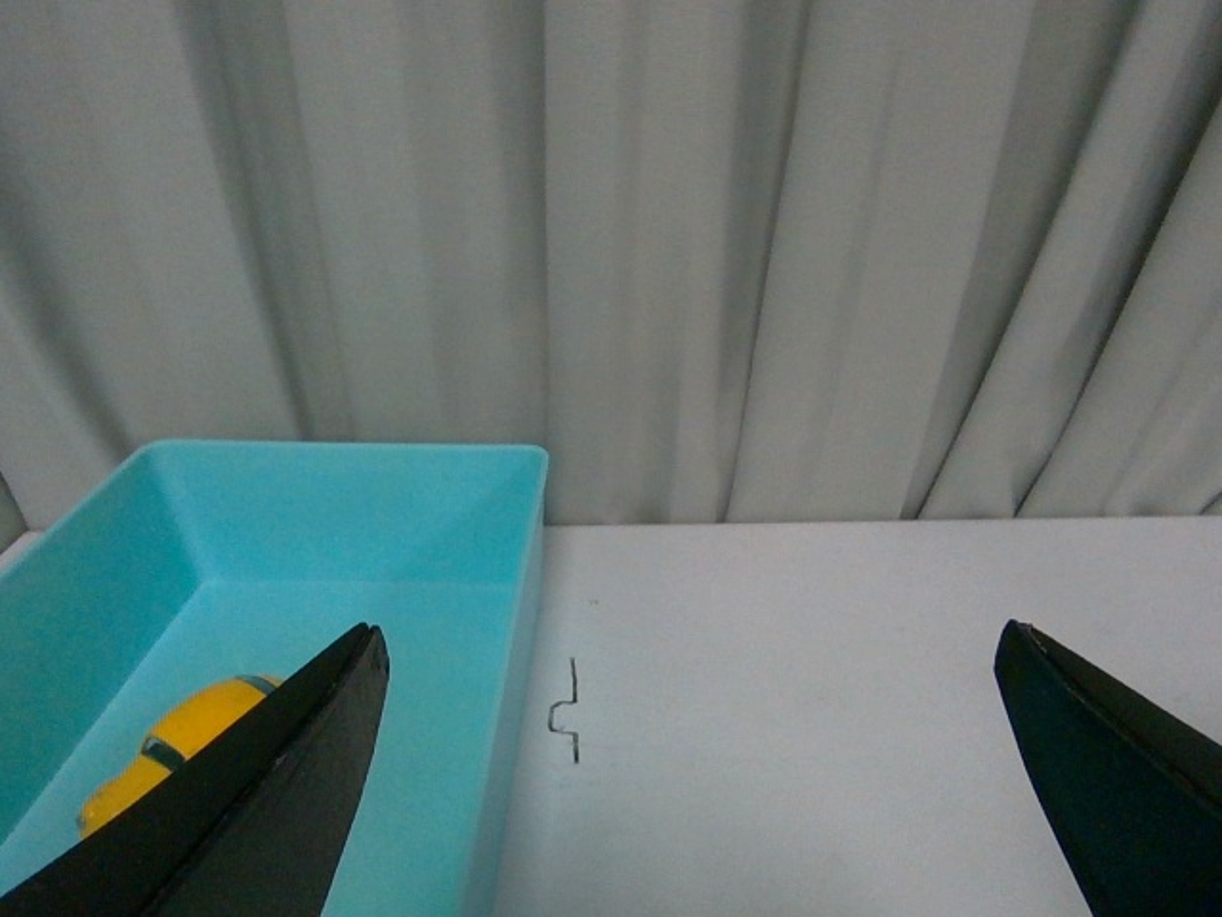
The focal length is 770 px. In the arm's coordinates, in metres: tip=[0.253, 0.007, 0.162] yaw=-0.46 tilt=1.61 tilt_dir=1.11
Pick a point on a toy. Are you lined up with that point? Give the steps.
Toy: at (210, 711)
Spot straight below the gripper: below the picture
Error right in the picture ~ -0.190 m
Error up in the picture ~ 0.180 m
Picture right, in the arm's axes = (cos(yaw), sin(yaw)) = (cos(-0.46), sin(-0.46)) = (0.896, -0.444)
Picture up, in the arm's axes = (-sin(yaw), cos(yaw)) = (0.444, 0.896)
Move = error right * picture right + error up * picture up = -0.190 * (0.896, -0.444) + 0.180 * (0.444, 0.896) = (-0.090, 0.246) m
Goal = tip + move = (0.253, 0.007) + (-0.090, 0.246) = (0.163, 0.253) m
Length of the move = sqrt((-0.090)**2 + 0.246**2) = 0.262 m
Lined up (within 0.02 m)? 0.262 >= 0.02, so no
